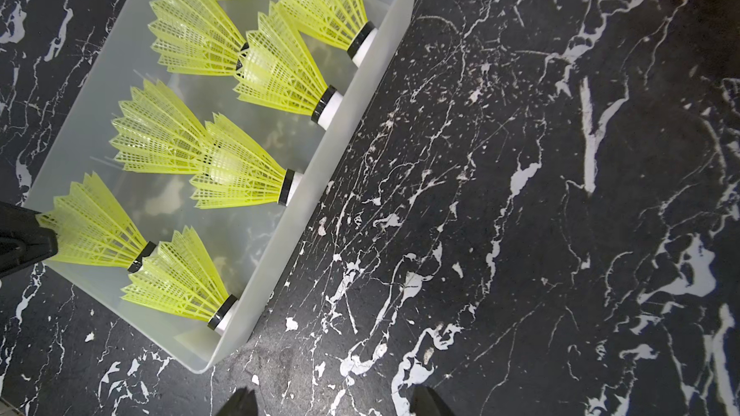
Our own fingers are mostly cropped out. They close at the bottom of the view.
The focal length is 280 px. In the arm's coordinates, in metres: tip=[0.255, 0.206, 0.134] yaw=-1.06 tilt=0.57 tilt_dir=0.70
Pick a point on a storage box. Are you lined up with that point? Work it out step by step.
Storage box: pixel (250, 237)
Going straight down, the gripper lands at: (356, 327)
Error right in the picture ≈ -0.086 m
Error up in the picture ≈ 0.066 m
Picture right, in the arm's axes = (cos(yaw), sin(yaw)) = (cos(-1.06), sin(-1.06)) = (0.489, -0.872)
Picture up, in the arm's axes = (-sin(yaw), cos(yaw)) = (0.872, 0.489)
Move = error right * picture right + error up * picture up = -0.086 * (0.489, -0.872) + 0.066 * (0.872, 0.489) = (0.015, 0.107) m
New position = tip + move = (0.255, 0.206) + (0.015, 0.107) = (0.270, 0.313) m
Length of the move = sqrt(0.015^2 + 0.107^2) = 0.108 m
Lined up (within 0.02 m)? 0.108 >= 0.02, so no
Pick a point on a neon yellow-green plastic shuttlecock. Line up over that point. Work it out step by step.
Neon yellow-green plastic shuttlecock: pixel (200, 42)
Going straight down, the gripper lands at: (356, 327)
Error right in the picture ≈ -0.106 m
Error up in the picture ≈ 0.191 m
Picture right, in the arm's axes = (cos(yaw), sin(yaw)) = (cos(-1.06), sin(-1.06)) = (0.489, -0.872)
Picture up, in the arm's axes = (-sin(yaw), cos(yaw)) = (0.872, 0.489)
Move = error right * picture right + error up * picture up = -0.106 * (0.489, -0.872) + 0.191 * (0.872, 0.489) = (0.115, 0.186) m
New position = tip + move = (0.255, 0.206) + (0.115, 0.186) = (0.370, 0.392) m
Length of the move = sqrt(0.115^2 + 0.186^2) = 0.219 m
Already lined up (within 0.02 m)? 0.219 >= 0.02, so no
